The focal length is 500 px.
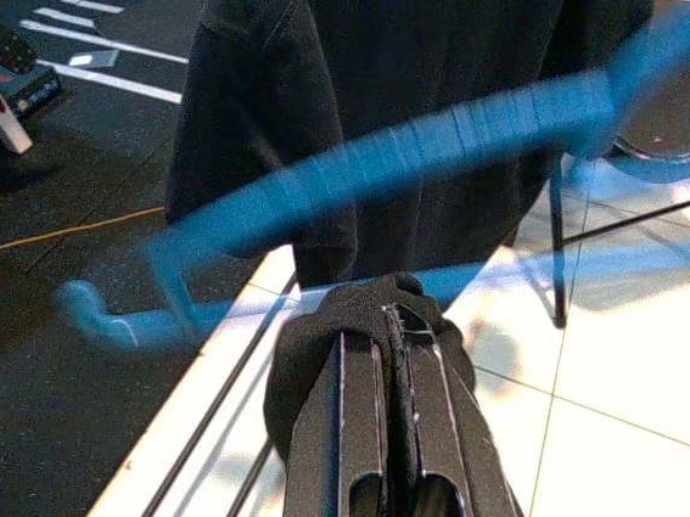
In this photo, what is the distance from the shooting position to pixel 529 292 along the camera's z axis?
3.631 ft

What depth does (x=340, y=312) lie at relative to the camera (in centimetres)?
9.5

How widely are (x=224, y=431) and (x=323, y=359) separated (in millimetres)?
857

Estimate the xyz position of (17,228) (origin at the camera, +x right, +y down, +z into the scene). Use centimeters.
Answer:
(-75.7, -7.0, 112.9)

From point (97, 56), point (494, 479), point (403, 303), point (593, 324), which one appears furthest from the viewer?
point (97, 56)

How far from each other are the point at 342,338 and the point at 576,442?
3.164ft

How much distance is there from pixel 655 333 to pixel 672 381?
4.32 inches

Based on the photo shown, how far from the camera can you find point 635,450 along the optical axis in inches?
34.67

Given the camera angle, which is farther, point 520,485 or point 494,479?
point 520,485

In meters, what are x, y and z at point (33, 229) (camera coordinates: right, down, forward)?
(-0.718, -0.067, 1.127)

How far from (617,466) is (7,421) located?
1.075 metres

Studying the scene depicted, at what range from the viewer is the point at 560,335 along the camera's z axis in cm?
103.7

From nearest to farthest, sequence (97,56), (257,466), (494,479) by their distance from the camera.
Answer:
1. (494,479)
2. (257,466)
3. (97,56)

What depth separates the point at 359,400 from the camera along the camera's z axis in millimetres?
74

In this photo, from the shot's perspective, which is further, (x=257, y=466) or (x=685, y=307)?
(x=685, y=307)

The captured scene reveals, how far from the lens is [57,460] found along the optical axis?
0.814m

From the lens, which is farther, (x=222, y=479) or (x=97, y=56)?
(x=97, y=56)

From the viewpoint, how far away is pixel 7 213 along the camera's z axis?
1.158 m

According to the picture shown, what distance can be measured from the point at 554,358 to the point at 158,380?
0.777 metres

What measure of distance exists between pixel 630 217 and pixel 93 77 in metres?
1.597

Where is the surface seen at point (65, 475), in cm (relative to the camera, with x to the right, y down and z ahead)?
(-46.2, 35.8, 80.0)

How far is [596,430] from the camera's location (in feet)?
2.972

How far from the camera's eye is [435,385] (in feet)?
0.253
